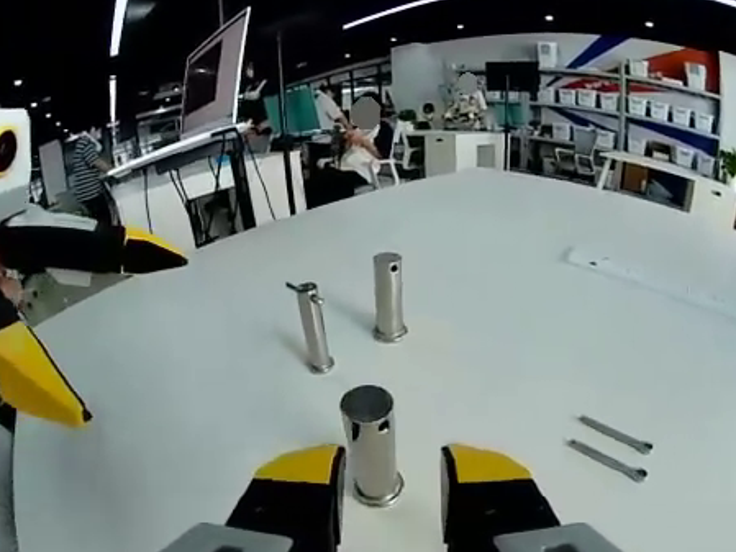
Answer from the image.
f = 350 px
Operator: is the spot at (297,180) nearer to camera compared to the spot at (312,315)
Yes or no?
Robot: no
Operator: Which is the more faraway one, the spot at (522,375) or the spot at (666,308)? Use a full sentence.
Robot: Of the spot at (522,375) and the spot at (666,308), the one sitting further away is the spot at (666,308).
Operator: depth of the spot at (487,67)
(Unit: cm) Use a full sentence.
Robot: The spot at (487,67) sits 334.6 cm from the camera.
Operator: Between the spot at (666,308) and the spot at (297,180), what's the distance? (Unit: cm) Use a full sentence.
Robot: A string stretched from the spot at (666,308) to the spot at (297,180) would measure 215.3 cm.
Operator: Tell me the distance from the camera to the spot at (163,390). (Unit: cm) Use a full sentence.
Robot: Along the camera's viewing axis, the spot at (163,390) is 21.4 cm out.
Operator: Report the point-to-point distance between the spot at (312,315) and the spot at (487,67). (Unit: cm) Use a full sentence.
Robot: The distance from the spot at (312,315) to the spot at (487,67) is 422.7 cm.
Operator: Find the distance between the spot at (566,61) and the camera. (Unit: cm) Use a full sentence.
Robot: The camera's distance to the spot at (566,61) comes out to 393.4 cm.
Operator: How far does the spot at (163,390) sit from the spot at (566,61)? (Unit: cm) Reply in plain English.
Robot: Straight-line distance, the spot at (566,61) to the spot at (163,390): 596.4 cm.
